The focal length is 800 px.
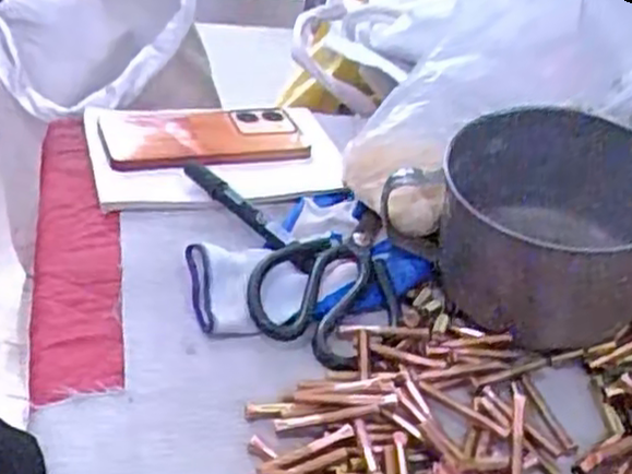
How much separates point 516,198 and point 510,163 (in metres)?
0.026

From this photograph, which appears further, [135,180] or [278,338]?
[135,180]

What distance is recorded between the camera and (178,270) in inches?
20.19

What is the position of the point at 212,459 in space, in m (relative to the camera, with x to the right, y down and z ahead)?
(-0.053, 0.113, 0.407)

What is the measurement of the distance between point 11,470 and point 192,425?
93 millimetres

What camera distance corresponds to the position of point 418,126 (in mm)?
524

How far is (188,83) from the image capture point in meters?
0.953

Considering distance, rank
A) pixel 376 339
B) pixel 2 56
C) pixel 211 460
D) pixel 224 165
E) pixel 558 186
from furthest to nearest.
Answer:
pixel 2 56, pixel 224 165, pixel 558 186, pixel 376 339, pixel 211 460

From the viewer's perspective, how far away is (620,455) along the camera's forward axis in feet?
1.427

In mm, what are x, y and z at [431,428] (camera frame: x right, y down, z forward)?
(63, 104, 433)

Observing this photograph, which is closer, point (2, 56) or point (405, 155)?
point (405, 155)

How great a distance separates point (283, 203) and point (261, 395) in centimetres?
18.1

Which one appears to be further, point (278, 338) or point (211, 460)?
point (278, 338)

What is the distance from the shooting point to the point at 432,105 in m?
0.518

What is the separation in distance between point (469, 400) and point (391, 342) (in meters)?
0.056

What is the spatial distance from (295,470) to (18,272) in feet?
2.752

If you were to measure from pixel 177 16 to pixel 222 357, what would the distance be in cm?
57.2

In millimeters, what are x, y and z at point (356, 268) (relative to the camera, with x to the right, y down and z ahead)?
(27, 20, 525)

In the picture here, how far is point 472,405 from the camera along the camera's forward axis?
0.450 metres

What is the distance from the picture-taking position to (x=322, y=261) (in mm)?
524

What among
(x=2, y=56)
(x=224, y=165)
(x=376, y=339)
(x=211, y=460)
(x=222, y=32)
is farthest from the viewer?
(x=222, y=32)

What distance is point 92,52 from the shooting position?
99.4cm

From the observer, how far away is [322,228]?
0.555 meters
